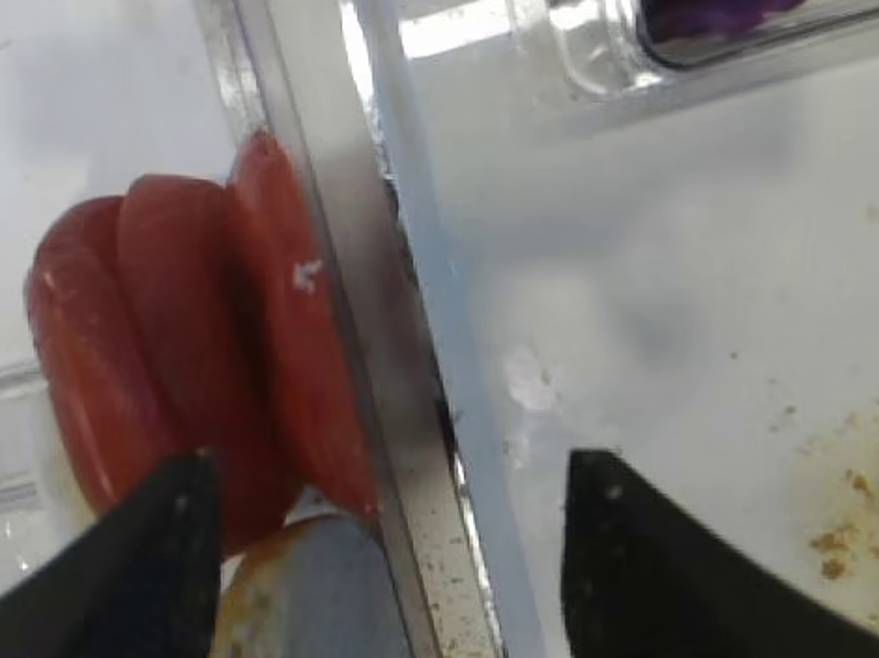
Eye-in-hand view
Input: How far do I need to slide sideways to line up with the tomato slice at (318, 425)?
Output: left by 0.5 inches
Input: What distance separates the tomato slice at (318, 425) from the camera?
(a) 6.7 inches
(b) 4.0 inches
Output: (a) 6.7 inches
